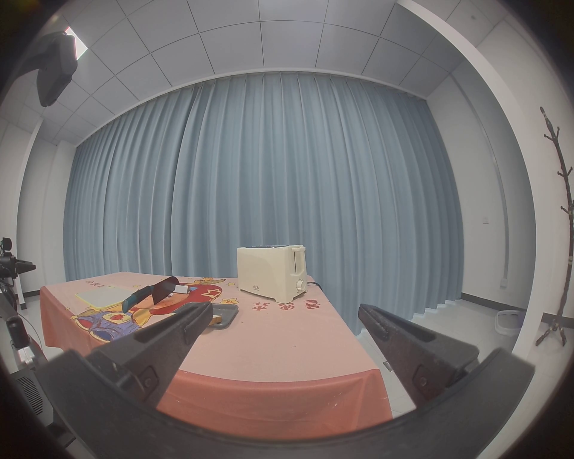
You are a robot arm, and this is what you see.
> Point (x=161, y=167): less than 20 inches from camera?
No
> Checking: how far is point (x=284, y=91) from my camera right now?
I'd estimate 49.3 inches.
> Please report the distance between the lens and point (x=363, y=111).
The depth is 47.3 inches.
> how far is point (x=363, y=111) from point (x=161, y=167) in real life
Around 80.8 inches.
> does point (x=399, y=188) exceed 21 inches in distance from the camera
Yes
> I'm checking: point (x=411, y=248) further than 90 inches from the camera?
No
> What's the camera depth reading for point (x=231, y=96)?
It's about 50.2 inches away.
